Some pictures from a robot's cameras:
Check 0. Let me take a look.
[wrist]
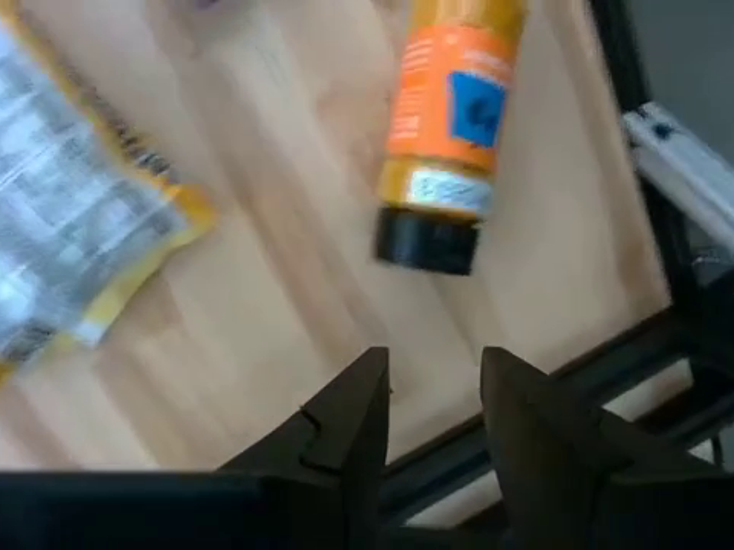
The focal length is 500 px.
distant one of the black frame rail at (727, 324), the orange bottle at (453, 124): the black frame rail
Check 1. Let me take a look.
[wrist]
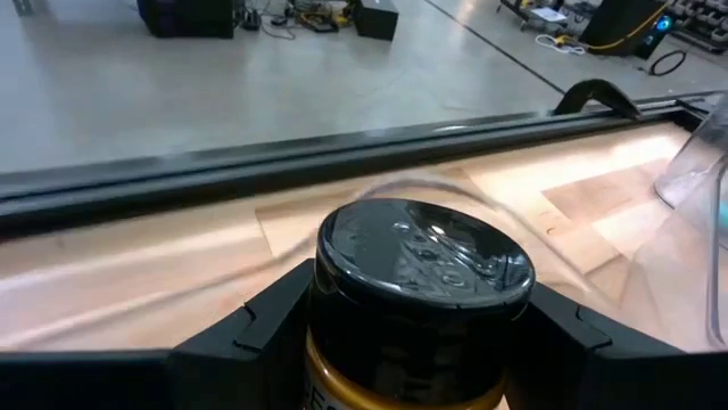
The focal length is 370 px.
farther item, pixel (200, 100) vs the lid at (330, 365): pixel (200, 100)
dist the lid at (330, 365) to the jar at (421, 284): 25 millimetres
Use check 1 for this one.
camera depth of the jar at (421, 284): 66 millimetres
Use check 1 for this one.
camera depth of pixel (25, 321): 156 millimetres
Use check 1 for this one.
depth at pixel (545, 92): 2623 millimetres
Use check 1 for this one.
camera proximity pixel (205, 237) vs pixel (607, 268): pixel (205, 237)
